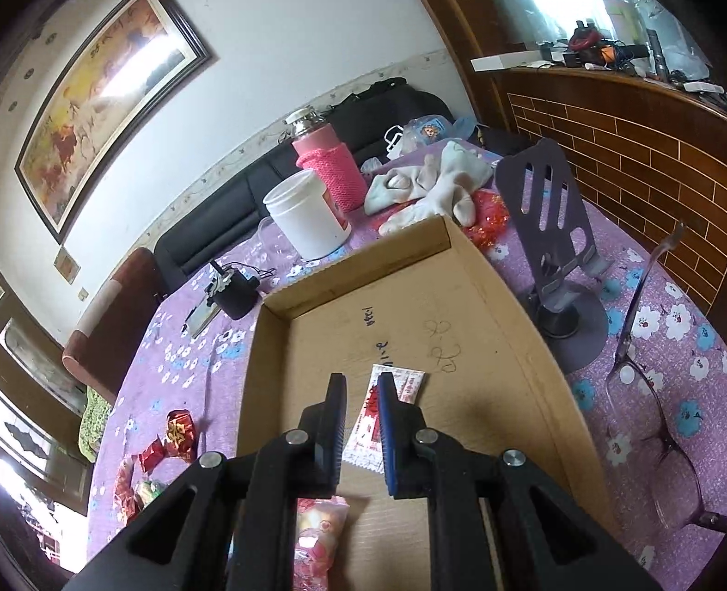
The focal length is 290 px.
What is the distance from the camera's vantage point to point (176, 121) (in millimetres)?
1160

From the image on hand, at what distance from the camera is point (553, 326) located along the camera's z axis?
0.167 m

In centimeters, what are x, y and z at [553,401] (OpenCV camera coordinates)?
(10.3, 5.6, 12.0)

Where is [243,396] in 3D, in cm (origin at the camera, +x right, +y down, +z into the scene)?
(-9.8, 8.2, 20.8)

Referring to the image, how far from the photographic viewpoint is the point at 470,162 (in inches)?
11.89

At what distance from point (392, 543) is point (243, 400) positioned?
0.157 metres

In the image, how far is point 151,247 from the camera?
158.0 centimetres

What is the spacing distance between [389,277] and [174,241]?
1632 millimetres

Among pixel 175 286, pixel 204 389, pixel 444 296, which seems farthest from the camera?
pixel 175 286

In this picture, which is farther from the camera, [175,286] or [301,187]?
[175,286]

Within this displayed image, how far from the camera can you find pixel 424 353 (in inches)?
7.94

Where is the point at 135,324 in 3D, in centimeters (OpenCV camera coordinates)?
(-131.5, 15.2, 124.6)

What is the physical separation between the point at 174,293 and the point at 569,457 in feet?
2.803

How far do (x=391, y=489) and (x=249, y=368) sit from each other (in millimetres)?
199

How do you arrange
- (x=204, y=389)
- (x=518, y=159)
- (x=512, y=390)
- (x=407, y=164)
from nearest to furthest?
(x=518, y=159) → (x=512, y=390) → (x=204, y=389) → (x=407, y=164)

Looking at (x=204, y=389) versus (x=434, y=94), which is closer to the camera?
(x=204, y=389)

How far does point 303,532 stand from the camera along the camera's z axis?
0.408 feet

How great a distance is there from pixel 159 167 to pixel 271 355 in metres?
1.790

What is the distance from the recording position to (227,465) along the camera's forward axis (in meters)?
0.065

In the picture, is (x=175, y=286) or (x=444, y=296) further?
(x=175, y=286)

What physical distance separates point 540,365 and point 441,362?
7.3 cm

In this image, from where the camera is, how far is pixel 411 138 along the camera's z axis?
0.978 meters

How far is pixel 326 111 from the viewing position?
4.185 feet
